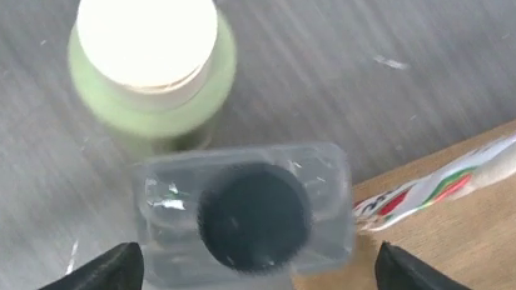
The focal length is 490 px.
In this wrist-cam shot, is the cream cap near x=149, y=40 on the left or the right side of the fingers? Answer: Going by the photo, left.
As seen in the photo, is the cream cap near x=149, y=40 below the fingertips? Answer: No.
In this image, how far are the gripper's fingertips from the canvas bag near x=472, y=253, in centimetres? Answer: 25.4 cm from the fingertips.
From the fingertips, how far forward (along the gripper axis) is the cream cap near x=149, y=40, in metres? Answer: Looks like 0.066 m.
